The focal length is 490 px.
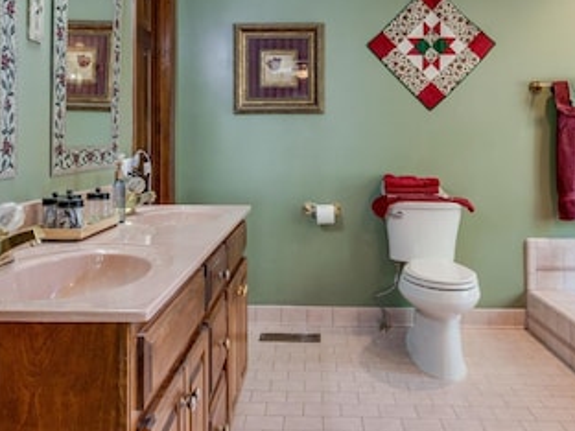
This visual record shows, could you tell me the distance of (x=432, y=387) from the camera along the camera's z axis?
230 centimetres

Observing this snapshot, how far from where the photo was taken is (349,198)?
287 centimetres

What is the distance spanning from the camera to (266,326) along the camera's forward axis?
9.70 ft

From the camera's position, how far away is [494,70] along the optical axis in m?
2.71

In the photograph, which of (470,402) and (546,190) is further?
(546,190)

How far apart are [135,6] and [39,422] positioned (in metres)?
1.85

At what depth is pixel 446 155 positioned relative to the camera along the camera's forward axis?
2.81 m

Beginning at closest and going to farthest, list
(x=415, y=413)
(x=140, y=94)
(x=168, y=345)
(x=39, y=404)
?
(x=39, y=404)
(x=168, y=345)
(x=415, y=413)
(x=140, y=94)

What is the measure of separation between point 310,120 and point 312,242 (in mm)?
705

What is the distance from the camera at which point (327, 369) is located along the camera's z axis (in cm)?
248

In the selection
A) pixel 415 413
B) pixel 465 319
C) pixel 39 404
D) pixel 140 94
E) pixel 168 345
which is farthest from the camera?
pixel 465 319

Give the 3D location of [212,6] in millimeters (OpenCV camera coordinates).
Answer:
(-432, -1224, 2759)

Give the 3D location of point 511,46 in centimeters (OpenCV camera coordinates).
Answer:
(129, -97, 269)

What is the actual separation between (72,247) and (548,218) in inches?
100

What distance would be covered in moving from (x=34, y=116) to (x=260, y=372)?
1.55m

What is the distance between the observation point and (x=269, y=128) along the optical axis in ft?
9.32

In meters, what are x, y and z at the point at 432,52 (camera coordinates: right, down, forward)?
(0.84, -0.94, 2.71)

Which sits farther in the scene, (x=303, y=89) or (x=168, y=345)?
(x=303, y=89)

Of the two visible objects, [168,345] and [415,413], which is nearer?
[168,345]

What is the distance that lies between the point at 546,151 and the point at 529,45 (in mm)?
624

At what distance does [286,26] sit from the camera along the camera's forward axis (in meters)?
2.73

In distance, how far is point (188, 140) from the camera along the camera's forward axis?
287 centimetres

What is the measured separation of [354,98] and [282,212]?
783 mm
